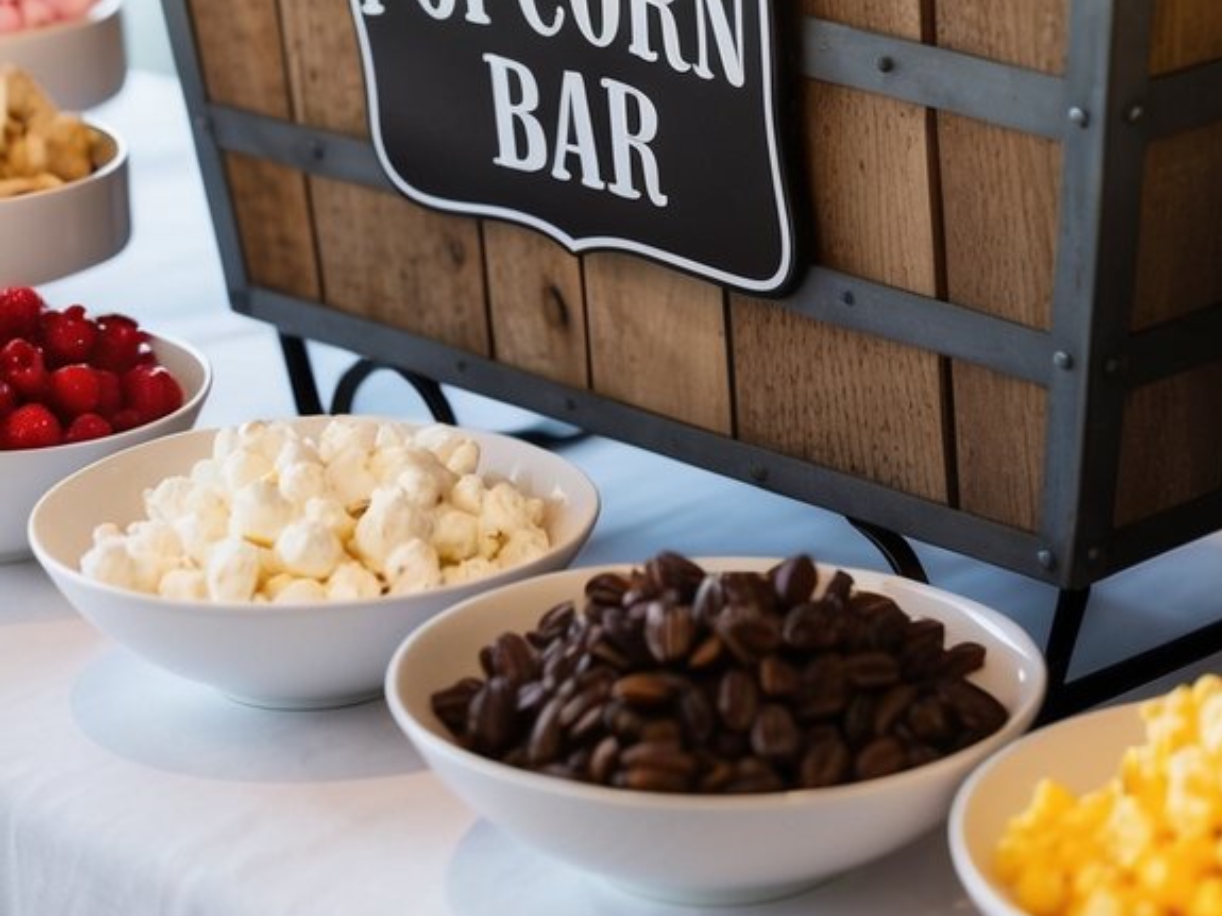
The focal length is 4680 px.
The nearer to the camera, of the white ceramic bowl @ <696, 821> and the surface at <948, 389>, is the white ceramic bowl @ <696, 821>.
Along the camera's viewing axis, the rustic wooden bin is 1.43 metres out.
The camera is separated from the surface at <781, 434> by 1.52 metres.
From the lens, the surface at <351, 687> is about 1.41 metres away.
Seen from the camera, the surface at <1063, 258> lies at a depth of 1.40 metres.
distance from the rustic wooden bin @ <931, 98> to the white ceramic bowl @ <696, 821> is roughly 0.26 metres
